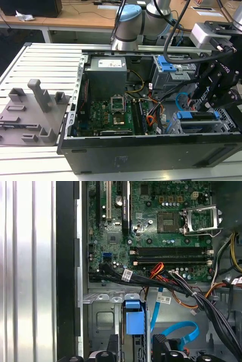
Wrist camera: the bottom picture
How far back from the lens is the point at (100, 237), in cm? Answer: Approx. 35.1 centimetres
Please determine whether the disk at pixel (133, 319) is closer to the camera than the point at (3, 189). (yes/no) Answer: Yes
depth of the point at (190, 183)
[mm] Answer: Approx. 354 millimetres
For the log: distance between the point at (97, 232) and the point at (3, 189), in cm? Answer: Approx. 22.0 centimetres
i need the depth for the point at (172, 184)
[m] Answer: Approx. 0.354 metres
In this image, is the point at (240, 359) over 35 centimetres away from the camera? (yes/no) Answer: No
